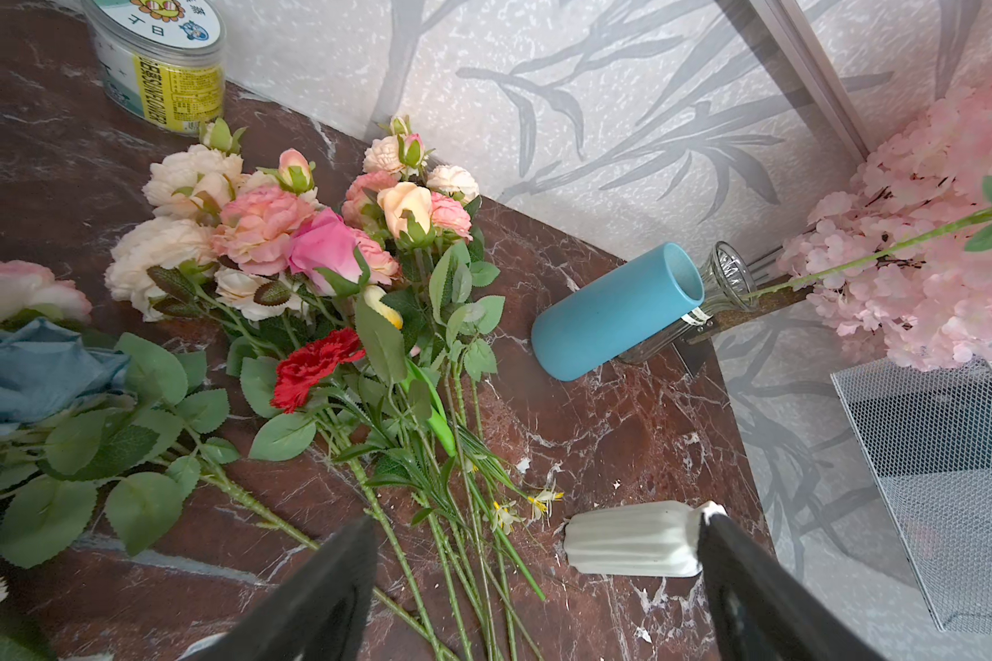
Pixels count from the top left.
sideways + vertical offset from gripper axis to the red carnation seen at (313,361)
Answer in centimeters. left by 16.0 centimeters, then down by 5.7 centimeters
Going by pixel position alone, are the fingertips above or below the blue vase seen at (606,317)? below
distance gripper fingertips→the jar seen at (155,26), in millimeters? ~442 millimeters
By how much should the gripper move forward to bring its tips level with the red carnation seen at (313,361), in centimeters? ~16.6 centimeters
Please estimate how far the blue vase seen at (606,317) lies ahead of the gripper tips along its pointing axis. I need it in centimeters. ~32.4 centimeters
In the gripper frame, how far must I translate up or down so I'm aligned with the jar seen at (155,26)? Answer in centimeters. up by 14.7 centimeters
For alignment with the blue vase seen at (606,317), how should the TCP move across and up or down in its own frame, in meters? right by 0.077 meters, then down by 0.103 meters
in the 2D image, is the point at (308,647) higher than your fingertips no
